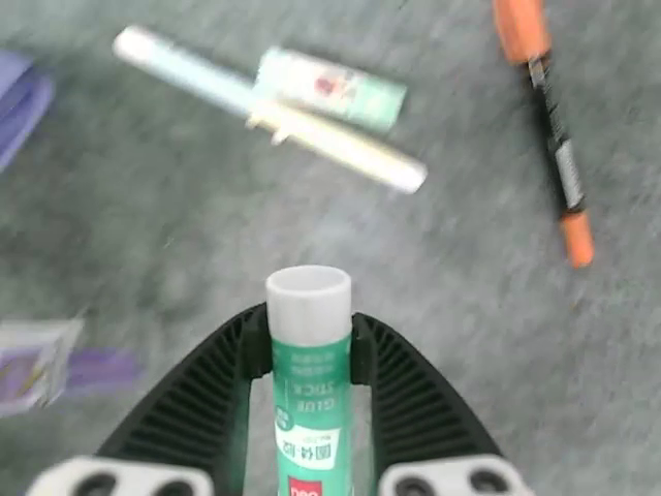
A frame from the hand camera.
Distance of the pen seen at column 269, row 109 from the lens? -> Roughly 20.2 centimeters.
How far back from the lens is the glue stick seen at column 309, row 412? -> Roughly 12.1 centimeters.
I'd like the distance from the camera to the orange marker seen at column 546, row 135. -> Roughly 21.3 centimeters.
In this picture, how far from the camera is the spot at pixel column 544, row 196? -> Roughly 22.3 centimeters.
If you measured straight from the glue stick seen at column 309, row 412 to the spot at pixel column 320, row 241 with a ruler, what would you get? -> Roughly 11.6 centimeters.
